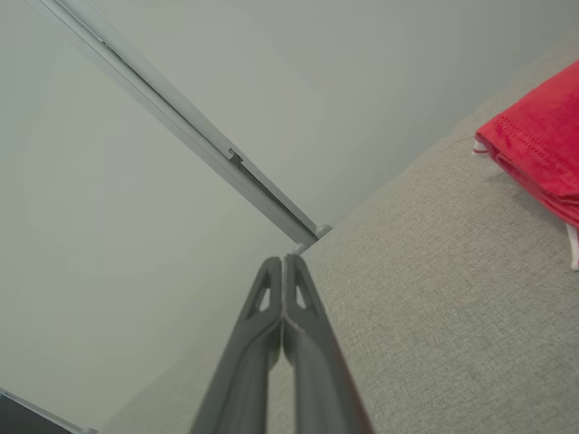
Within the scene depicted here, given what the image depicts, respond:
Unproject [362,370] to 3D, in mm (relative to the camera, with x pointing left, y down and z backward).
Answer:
(-49, 104, -223)

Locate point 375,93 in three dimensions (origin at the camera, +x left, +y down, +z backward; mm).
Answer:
(-161, -235, -653)

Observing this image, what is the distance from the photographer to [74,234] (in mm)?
746

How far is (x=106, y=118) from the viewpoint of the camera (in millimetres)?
655

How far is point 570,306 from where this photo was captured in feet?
0.541

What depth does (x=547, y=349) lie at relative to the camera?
0.158 m

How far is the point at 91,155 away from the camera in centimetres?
68.1

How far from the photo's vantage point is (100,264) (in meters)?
0.780

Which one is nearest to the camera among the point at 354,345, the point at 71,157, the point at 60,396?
the point at 354,345

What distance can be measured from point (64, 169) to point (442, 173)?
71.8 cm

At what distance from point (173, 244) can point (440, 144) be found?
1.966ft

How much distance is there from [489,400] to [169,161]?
2.192 ft

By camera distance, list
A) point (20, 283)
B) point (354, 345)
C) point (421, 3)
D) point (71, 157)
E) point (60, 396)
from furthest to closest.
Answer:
1. point (60, 396)
2. point (20, 283)
3. point (71, 157)
4. point (421, 3)
5. point (354, 345)

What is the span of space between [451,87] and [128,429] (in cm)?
79.3

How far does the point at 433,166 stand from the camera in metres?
0.358

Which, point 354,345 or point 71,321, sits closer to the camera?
point 354,345

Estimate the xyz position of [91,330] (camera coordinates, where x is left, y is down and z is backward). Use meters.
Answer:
(0.527, 0.301, -0.855)

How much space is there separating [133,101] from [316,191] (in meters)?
0.406

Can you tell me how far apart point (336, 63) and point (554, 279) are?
0.553 meters

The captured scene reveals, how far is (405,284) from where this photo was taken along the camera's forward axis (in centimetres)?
25.4

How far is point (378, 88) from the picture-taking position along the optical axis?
65.1cm

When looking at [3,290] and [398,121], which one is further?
[3,290]

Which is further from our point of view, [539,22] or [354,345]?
[539,22]
